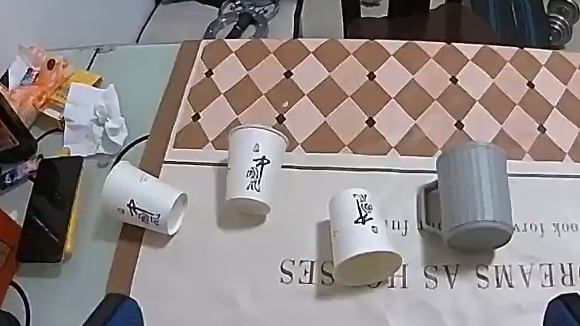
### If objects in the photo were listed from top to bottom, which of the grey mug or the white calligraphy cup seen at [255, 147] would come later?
The grey mug.

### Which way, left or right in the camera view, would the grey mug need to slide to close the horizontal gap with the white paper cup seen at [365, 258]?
Left.

